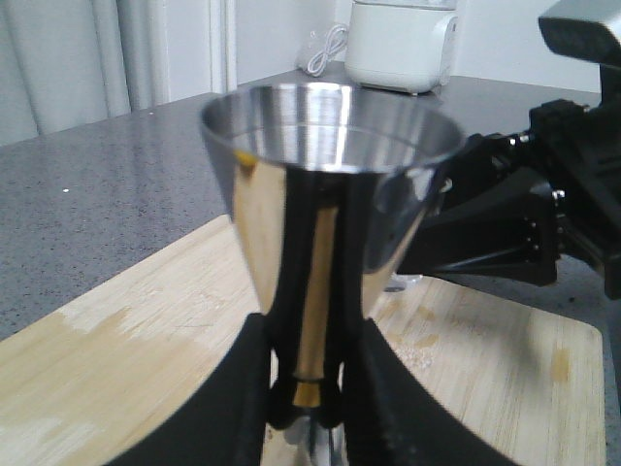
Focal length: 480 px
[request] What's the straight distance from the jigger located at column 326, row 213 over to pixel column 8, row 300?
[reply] Approximately 0.311 meters.
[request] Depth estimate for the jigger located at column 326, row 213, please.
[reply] Approximately 0.071 meters.
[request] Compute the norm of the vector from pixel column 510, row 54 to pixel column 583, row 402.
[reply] Approximately 1.122 meters.
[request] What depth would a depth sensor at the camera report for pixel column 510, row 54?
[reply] Approximately 1.188 meters.
